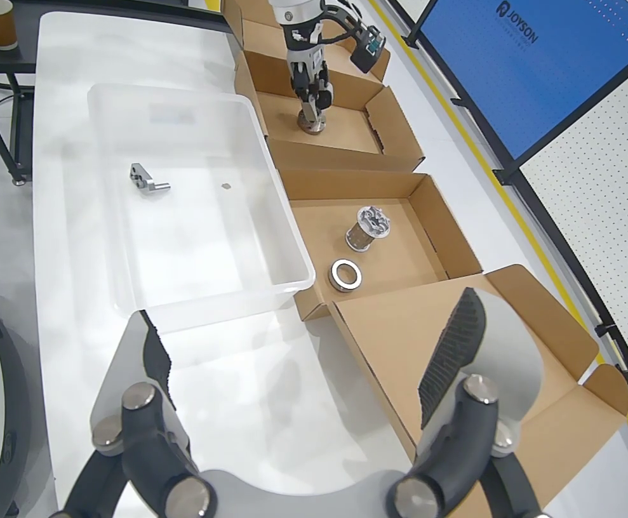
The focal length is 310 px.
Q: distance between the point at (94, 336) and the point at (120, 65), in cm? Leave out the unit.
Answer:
44.3
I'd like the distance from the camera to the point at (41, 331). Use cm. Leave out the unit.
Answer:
29.3
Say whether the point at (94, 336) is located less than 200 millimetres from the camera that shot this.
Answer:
no
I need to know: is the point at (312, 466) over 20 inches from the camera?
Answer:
no
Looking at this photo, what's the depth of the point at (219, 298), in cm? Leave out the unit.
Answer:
29.6
